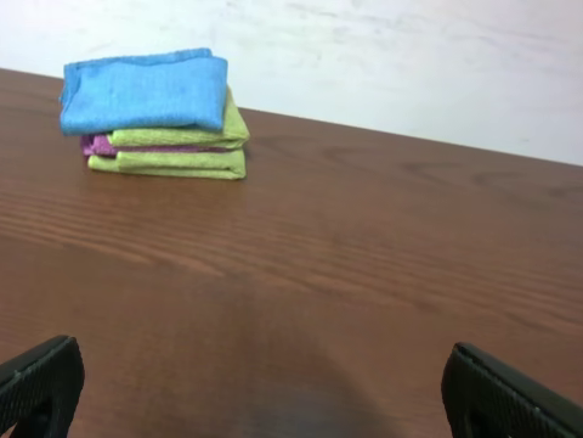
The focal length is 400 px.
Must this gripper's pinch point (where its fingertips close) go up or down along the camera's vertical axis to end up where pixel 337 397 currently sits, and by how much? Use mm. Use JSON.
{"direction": "down", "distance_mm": 82}

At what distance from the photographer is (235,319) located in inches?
11.57

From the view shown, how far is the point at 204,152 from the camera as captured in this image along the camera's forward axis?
1.386 feet

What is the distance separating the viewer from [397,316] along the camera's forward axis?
326mm

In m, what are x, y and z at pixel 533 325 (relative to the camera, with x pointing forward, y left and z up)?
(0.346, -0.203, -0.089)

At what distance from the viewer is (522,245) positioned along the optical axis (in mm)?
439

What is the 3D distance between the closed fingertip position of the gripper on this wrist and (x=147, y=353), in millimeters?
195

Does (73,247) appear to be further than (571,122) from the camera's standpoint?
No

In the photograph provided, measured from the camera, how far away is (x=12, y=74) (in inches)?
22.48

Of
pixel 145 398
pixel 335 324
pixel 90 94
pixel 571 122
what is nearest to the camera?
pixel 145 398

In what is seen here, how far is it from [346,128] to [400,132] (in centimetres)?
9.8

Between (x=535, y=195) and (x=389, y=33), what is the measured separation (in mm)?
295

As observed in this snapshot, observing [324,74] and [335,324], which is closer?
[335,324]

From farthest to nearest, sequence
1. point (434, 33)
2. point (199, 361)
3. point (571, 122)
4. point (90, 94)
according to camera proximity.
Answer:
point (571, 122) → point (434, 33) → point (90, 94) → point (199, 361)

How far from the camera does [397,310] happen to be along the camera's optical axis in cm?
33.1

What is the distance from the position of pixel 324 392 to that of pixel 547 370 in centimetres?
17.8

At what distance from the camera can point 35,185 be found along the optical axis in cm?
37.4

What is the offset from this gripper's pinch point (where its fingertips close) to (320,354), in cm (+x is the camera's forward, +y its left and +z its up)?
(18.9, -2.8, -6.3)

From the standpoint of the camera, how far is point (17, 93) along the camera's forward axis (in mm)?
526

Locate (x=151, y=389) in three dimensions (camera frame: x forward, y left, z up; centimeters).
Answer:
(23.9, 8.8, -10.7)

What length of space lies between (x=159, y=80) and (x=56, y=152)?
0.146 metres

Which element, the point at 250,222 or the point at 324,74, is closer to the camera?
the point at 250,222

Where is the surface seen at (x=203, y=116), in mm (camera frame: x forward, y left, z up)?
(392, 90, 104)

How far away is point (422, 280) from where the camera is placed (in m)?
0.365

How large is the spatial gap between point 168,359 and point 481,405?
220mm

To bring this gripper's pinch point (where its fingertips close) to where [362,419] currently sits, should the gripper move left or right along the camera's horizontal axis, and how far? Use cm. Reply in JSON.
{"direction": "right", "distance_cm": 5.3}

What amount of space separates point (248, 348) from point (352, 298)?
4.02 inches
